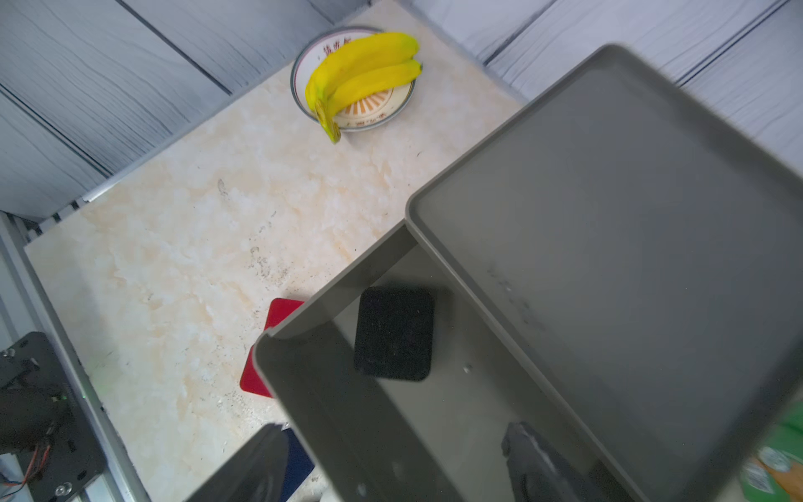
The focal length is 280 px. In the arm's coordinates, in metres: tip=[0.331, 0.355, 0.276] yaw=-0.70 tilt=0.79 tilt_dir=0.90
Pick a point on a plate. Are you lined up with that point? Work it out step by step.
Plate: pixel (377, 108)
Spot straight below the gripper: (401, 396)
Offset right in the image ~ -0.041 m
Offset up in the image ~ 0.370 m
Image right, in the arm's axes = (cos(yaw), sin(yaw)) = (cos(-0.70), sin(-0.70)) = (0.765, -0.644)
Image up, in the arm's axes = (-sin(yaw), cos(yaw)) = (0.644, 0.765)
Move = offset right * image right + offset up * image up = -0.041 * (0.765, -0.644) + 0.370 * (0.644, 0.765) = (0.207, 0.309) m
Target = tip + move = (0.331, 0.355) + (0.207, 0.309) = (0.538, 0.664) m
Length of the move = sqrt(0.207**2 + 0.309**2) = 0.372 m
Lined up (within 0.02 m)? 0.372 >= 0.02, so no
